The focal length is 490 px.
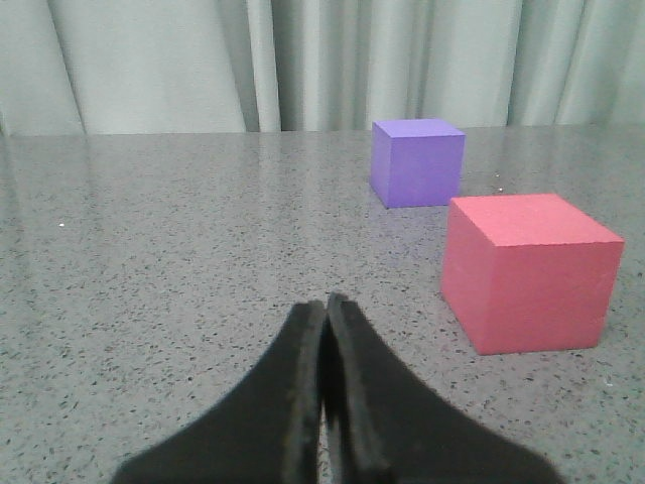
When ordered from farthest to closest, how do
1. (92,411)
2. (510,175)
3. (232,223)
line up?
(510,175) → (232,223) → (92,411)

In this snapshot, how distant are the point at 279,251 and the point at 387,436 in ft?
0.896

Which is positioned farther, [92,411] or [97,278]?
[97,278]

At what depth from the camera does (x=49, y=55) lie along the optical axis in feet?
1.892

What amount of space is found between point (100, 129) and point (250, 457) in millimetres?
640

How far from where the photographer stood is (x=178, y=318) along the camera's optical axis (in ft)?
0.872

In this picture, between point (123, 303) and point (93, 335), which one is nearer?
point (93, 335)

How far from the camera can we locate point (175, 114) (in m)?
0.623

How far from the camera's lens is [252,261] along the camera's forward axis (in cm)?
32.3

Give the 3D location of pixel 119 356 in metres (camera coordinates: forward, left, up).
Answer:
(0.237, 0.097, -0.065)

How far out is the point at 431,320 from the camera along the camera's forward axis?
26.4 centimetres

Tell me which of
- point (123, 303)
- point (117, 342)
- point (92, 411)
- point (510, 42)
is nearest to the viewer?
point (92, 411)

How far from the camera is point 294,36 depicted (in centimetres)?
62.9

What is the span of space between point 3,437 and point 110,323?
76 mm

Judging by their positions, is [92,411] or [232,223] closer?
[92,411]

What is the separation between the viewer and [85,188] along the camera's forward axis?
17.68 inches

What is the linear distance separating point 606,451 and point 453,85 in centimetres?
54.7

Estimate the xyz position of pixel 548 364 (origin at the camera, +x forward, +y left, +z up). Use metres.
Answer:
(0.233, -0.105, -0.068)

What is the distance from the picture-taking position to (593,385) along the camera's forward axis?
22.0cm

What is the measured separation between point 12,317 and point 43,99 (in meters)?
0.417

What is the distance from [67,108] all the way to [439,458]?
2.144 feet

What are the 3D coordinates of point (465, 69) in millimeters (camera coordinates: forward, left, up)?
(649, -185, 197)

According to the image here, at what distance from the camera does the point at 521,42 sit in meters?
0.657
